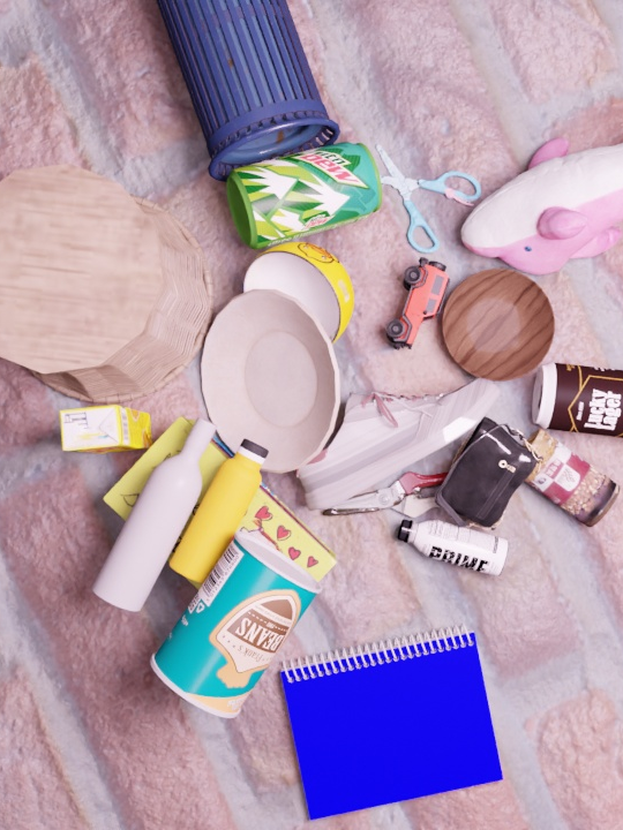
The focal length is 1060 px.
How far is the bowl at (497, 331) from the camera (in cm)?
113.1
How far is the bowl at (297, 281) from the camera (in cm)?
109.9
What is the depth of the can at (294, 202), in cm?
108.9
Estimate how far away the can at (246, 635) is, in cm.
100.9
